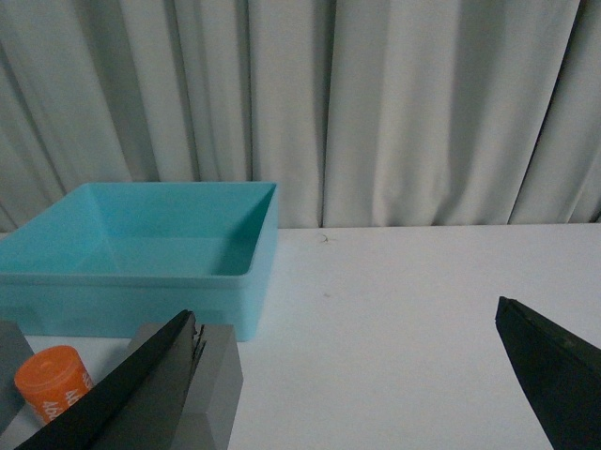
[request] A hand sweeping in sideways from the right side of the frame would come level with which one first, the orange cylinder located at (53, 379) or the square-recess gray cube located at (205, 426)?
[reply] the square-recess gray cube
[request] If some code reports x(the orange cylinder located at (53, 379)) < x(the square-recess gray cube located at (205, 426)) for this photo, which way across the image, left or right, does its x-axis run?
[reply] right
